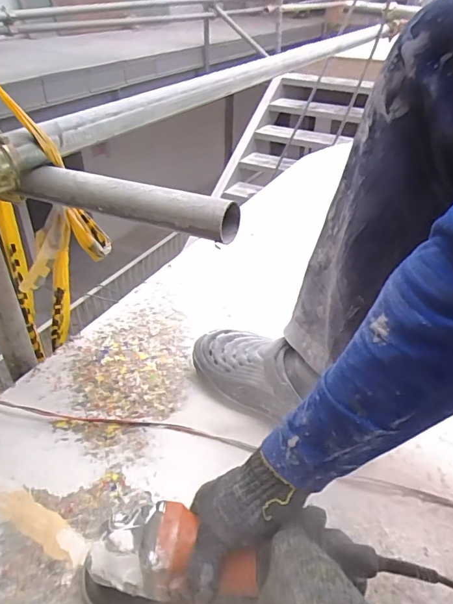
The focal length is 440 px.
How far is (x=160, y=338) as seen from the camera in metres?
0.787

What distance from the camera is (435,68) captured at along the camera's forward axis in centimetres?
36.3

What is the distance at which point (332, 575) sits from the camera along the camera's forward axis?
0.358 metres

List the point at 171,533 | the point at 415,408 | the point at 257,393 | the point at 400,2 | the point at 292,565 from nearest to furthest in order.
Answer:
the point at 415,408
the point at 292,565
the point at 171,533
the point at 257,393
the point at 400,2

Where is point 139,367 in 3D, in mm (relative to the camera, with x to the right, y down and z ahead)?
(-143, 108, 730)

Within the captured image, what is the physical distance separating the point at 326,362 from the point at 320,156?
127.4cm

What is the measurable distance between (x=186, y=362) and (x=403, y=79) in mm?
519

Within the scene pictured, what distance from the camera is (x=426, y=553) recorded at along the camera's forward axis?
20.09 inches

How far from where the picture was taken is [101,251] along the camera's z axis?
64.9 cm

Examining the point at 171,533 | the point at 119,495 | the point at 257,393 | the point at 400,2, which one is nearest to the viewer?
the point at 171,533

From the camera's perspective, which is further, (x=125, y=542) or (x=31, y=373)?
(x=31, y=373)

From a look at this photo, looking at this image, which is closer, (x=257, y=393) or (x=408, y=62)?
(x=408, y=62)

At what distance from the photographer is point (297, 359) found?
0.586m

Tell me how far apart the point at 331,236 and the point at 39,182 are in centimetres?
36.6

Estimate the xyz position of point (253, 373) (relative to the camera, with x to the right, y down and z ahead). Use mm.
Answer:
(38, 101, 629)

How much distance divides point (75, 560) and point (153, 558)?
14.6 centimetres

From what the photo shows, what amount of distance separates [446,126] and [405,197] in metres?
0.070

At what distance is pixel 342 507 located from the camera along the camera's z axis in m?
0.549

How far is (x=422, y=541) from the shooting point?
0.519 meters

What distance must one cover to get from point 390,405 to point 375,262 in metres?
0.185

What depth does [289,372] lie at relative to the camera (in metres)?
0.587

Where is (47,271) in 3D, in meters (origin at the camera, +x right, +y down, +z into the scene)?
(-0.242, -0.042, 0.597)

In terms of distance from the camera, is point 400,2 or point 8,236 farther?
point 400,2
